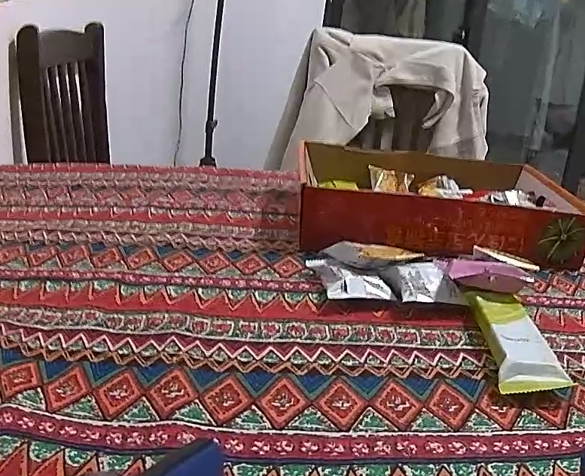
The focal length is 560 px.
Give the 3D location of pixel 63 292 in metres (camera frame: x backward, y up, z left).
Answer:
(-0.466, -0.042, 0.203)

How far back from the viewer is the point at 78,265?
0.519 meters

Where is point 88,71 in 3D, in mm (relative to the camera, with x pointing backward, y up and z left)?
(-1225, 394, 489)

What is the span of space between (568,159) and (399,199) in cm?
206.8

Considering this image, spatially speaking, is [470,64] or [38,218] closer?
[38,218]

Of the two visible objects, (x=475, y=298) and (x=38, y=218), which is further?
(x=38, y=218)

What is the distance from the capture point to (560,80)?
226.4 cm

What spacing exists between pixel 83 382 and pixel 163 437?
0.082 metres

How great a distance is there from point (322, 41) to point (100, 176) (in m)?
0.843

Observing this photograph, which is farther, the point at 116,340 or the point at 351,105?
the point at 351,105

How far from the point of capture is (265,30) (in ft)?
6.484

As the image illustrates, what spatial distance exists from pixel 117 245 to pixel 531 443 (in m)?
0.437

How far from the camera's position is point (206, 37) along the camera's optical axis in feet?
6.258

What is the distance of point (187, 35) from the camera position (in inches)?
74.17

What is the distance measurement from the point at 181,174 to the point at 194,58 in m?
1.236

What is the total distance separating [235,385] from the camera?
1.178 ft

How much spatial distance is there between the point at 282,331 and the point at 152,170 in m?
0.500

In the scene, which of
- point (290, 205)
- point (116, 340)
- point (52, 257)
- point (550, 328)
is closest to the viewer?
point (116, 340)

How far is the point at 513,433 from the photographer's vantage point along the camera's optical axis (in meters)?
0.319

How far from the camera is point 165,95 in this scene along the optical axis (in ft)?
5.979

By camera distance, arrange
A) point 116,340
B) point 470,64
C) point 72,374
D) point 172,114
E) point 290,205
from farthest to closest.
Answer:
1. point 172,114
2. point 470,64
3. point 290,205
4. point 116,340
5. point 72,374

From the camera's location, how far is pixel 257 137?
6.892ft

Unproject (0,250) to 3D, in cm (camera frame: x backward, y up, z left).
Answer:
(-53.8, -0.4, 31.1)
